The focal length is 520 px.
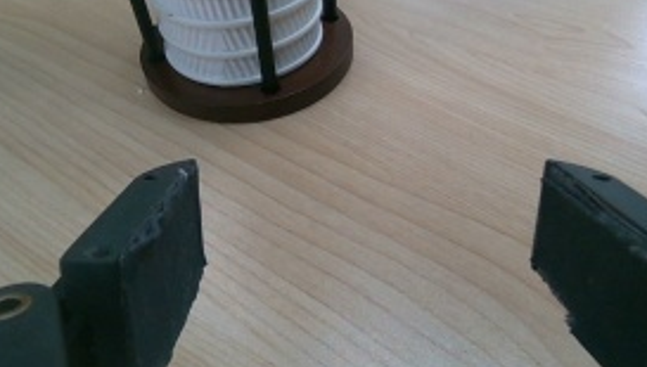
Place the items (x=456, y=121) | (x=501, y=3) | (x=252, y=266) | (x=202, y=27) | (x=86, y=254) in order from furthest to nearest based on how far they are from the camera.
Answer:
(x=501, y=3)
(x=456, y=121)
(x=202, y=27)
(x=252, y=266)
(x=86, y=254)

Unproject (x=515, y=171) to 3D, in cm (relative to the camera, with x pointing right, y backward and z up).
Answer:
(7.6, -20.4, 0.5)

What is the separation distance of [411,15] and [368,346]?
19.4cm

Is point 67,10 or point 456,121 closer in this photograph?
point 456,121

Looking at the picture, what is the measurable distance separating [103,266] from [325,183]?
14.4cm

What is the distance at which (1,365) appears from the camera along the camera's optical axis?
5.5 cm

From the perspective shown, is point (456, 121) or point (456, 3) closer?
point (456, 121)

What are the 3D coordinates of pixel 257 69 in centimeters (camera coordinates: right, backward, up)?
(-2.9, -22.0, 4.9)

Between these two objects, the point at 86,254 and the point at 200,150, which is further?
the point at 200,150

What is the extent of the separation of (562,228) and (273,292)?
0.107 metres

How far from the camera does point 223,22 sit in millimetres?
200

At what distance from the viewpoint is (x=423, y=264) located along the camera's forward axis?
0.585ft

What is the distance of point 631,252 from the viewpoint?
2.83 inches

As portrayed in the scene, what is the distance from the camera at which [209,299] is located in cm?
17.3

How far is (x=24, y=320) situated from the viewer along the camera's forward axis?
6.2 cm

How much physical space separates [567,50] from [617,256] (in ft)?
0.699

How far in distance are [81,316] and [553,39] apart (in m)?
0.264

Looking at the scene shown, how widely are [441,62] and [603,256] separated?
19.1cm

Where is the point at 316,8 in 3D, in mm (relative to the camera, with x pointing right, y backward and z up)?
(-3, -228, 79)

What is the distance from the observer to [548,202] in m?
0.092

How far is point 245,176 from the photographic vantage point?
21.0 cm

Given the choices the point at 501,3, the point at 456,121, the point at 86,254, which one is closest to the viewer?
the point at 86,254

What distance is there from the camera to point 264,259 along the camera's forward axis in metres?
0.183
